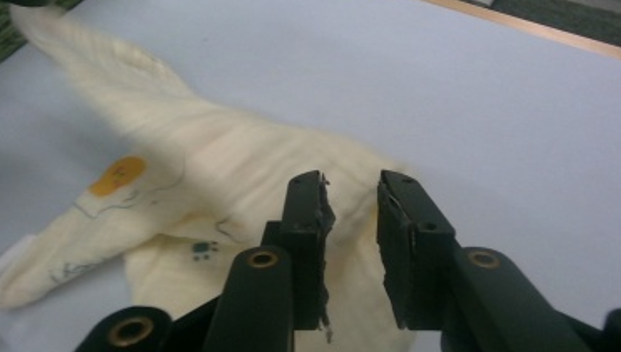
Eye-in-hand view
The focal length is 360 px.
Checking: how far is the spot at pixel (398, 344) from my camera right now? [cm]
Around 18.7cm

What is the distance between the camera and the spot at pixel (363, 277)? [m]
Around 0.202m

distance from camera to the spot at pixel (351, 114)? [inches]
Around 10.4in

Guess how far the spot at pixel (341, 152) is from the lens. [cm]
Around 23.6cm

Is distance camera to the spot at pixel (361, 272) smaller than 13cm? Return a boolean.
False

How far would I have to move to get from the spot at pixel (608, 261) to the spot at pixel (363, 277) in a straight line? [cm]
Around 14.0cm

